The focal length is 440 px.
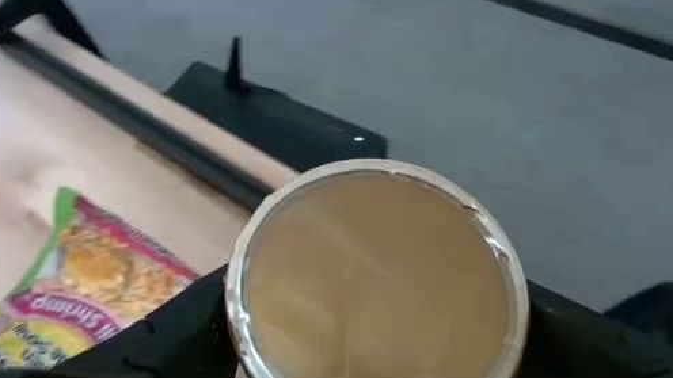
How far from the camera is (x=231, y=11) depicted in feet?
5.782

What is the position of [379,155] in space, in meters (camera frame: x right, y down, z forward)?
(0.074, -0.058, 0.769)

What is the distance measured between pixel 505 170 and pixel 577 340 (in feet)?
4.277

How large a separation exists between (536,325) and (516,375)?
1.2 cm

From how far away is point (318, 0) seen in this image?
1748 millimetres

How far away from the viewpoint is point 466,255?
0.088m

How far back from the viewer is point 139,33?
175.1 cm

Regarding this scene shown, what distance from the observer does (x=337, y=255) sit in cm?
8.9

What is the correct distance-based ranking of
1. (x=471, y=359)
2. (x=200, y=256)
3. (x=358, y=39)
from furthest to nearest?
(x=358, y=39), (x=200, y=256), (x=471, y=359)

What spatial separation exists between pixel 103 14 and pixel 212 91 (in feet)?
4.322

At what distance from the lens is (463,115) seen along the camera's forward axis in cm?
140.0

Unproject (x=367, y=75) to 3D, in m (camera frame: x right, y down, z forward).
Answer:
(0.104, -0.387, 1.524)

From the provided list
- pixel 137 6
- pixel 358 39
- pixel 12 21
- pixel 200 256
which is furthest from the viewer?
pixel 137 6

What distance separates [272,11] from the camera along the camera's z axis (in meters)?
1.740

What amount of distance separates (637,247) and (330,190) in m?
1.309

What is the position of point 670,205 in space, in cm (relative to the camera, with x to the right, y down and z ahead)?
(89.7, 4.4, 118.8)

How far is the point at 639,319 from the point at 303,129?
0.628 meters

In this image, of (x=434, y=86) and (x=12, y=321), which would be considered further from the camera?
(x=434, y=86)

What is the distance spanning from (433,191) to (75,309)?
246 mm

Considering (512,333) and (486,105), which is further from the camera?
(486,105)

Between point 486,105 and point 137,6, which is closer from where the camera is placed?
point 486,105

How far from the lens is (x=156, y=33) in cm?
173.8

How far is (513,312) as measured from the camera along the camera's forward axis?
8.2cm
